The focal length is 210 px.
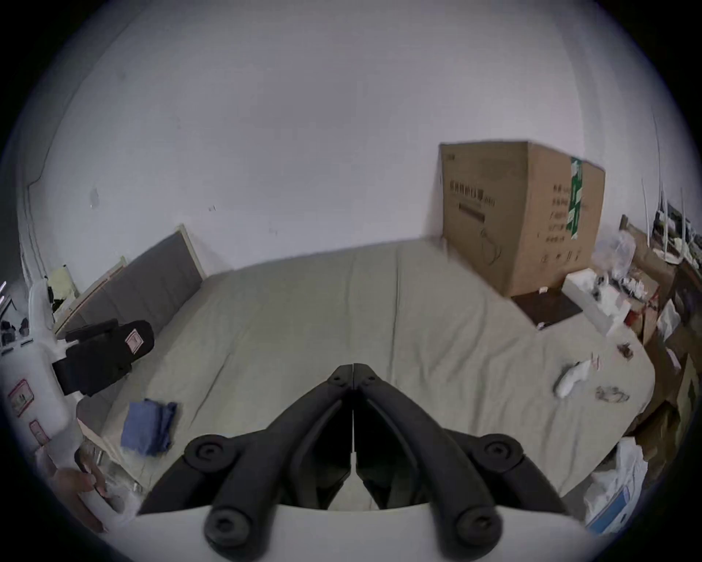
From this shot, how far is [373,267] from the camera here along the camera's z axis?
0.88 m

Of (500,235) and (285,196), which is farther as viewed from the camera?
(285,196)

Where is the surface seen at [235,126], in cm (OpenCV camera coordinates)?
(-58.2, -78.1, 74.3)

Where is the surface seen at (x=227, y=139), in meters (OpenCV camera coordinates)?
(-0.632, -0.724, 0.777)

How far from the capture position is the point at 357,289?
2.471 ft

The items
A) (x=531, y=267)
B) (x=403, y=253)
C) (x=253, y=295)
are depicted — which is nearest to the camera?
(x=531, y=267)

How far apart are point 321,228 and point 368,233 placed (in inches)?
9.79

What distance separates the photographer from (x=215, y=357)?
21.69 inches

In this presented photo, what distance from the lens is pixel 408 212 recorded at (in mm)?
1026

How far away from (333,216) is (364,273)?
0.38 m

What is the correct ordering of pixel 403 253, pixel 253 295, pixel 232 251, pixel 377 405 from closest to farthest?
1. pixel 377 405
2. pixel 253 295
3. pixel 403 253
4. pixel 232 251

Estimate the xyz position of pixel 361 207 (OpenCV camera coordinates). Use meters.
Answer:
(0.051, -0.376, 1.009)

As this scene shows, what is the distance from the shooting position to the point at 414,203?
1.00 m

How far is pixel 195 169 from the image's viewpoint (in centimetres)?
83.0

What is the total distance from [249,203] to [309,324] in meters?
0.76

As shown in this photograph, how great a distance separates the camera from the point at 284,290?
2.738 feet

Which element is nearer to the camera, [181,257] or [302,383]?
[302,383]

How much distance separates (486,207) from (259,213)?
105.4 cm

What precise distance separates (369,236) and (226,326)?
0.81m

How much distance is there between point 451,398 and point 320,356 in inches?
13.25

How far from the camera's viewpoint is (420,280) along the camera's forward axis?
736mm

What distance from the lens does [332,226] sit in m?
1.06

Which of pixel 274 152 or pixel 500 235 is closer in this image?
pixel 500 235
